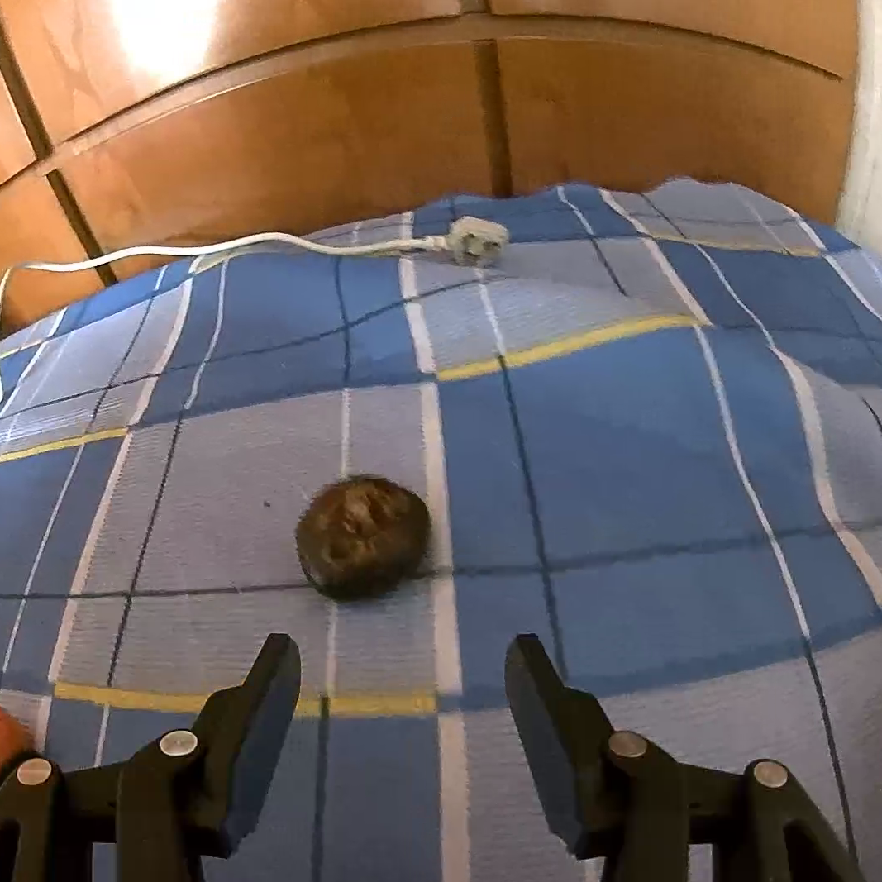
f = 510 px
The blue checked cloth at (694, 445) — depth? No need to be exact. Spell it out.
one hundred ninety-one millimetres

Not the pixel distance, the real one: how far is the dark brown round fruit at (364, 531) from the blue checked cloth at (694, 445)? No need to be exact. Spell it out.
one hundred forty-four millimetres

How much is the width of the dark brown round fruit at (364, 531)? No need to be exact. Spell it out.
forty-six millimetres

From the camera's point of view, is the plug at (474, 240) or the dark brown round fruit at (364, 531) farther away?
the plug

